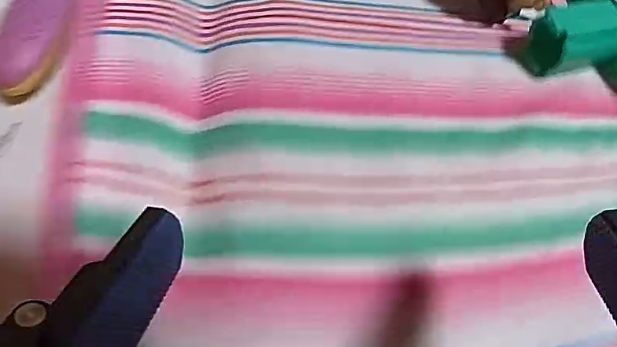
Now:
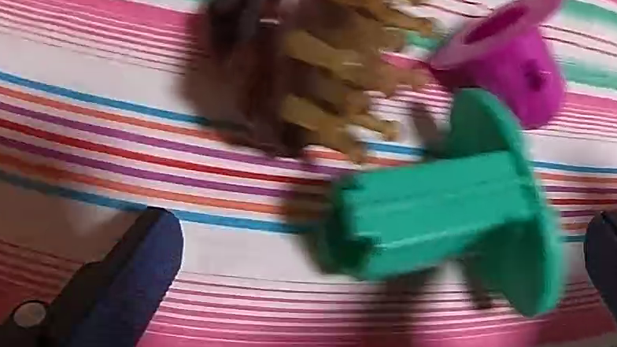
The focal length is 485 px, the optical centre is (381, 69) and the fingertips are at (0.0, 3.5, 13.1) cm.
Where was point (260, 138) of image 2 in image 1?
[485, 14]
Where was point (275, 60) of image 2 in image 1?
out of view
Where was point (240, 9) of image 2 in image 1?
out of view
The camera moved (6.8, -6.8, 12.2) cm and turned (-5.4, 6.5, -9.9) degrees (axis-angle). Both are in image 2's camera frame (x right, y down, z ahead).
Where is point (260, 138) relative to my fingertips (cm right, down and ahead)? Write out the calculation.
Same point in image 1: (485, 14)
Lens distortion: small
With the camera's turn undone = (485, 14) rotated by (5.4, -6.5, 9.9) degrees = (442, -17)
Parallax in x = 442 − 260 = 182 px
Pixels from centre = 442 − 381 = 61 px
Depth = (focal length × move right − pixels from centre × move ahead) ÷ parallax = (485 × 6.8 − 61 × 12.2) ÷ 182 = (3298 − 744.2) ÷ 182 = 2553.8 ÷ 182 = 14.0 cm
Right of the camera = (x − centre x) × depth ÷ focal length = (260 − 381) × 14.0 ÷ 485 = -3.5 cm
Down from the camera = (y − centre y) × depth ÷ focal length = (138 − 69) × 14.0 ÷ 485 = 2.0 cm
Offset = (right, down, depth) − fingertips = (-3.5, 2.0, 14.0) − (0.0, 3.5, 13.1) = (-3.5, -1.5, 0.9) cm
If I closed now, would that point be between the fingertips? maybe
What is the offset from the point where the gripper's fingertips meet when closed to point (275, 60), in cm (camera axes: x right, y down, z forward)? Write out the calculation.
Same point in image 1: out of view, so can't triangulate
Depth ≈ 11.3 cm
Right of the camera = (x − centre x) × depth ÷ focal length = (275 − 381) × 11.3 ÷ 485 = -2.5 cm
Down from the camera = (y − centre y) × depth ÷ focal length = (60 − 69) × 11.3 ÷ 485 = -0.2 cm
Offset = (right, down, depth) − fingertips = (-2.5, -0.2, 11.3) − (0.0, 3.5, 13.1) = (-2.5, -3.7, -1.8) cm
If I closed now, would that point be between the fingertips? no
